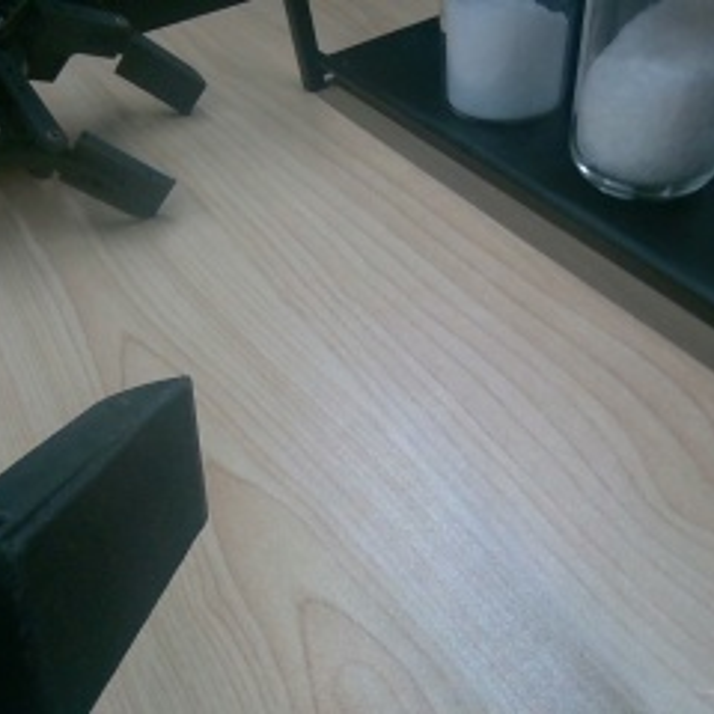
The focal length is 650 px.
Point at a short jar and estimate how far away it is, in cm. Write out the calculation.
Location: (501, 52)
Edges: (444, 60), (566, 60)
Size in the image = 566 - 444 = 122 px
True size ≈ 5.3 cm
Depth = focal length × true size / size in the image = 650 × 5.3 / 122 = 28.2 cm
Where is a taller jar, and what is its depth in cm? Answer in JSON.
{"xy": [664, 90], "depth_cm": 21.8}
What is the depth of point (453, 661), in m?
0.15
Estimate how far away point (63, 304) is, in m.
0.24
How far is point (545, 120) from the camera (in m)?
0.29
